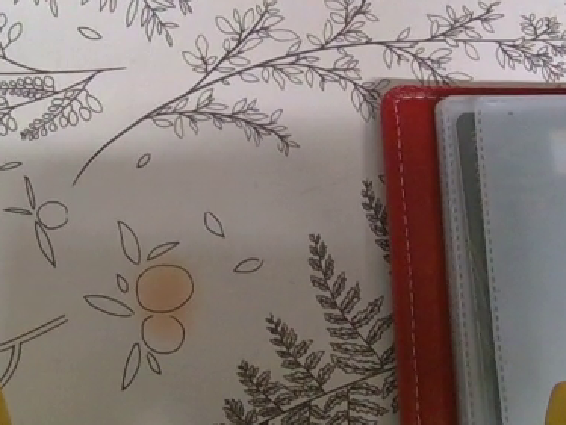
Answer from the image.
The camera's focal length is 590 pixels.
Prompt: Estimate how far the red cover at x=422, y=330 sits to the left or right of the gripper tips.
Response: 0.029 meters right

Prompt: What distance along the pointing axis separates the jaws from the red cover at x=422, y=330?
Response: ~0.038 meters

